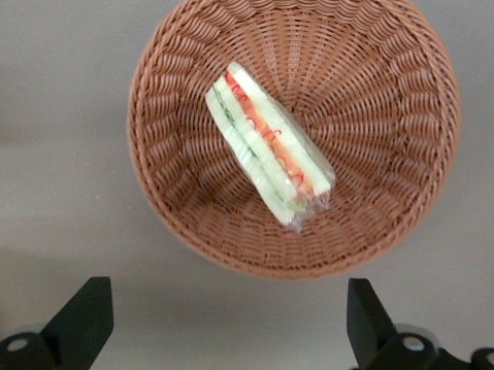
fingertips to the basket located at [404, 161] along approach axis = 231 millimetres
end effector centering move for the basket located at [404, 161] = 152 millimetres right, 9 millimetres up
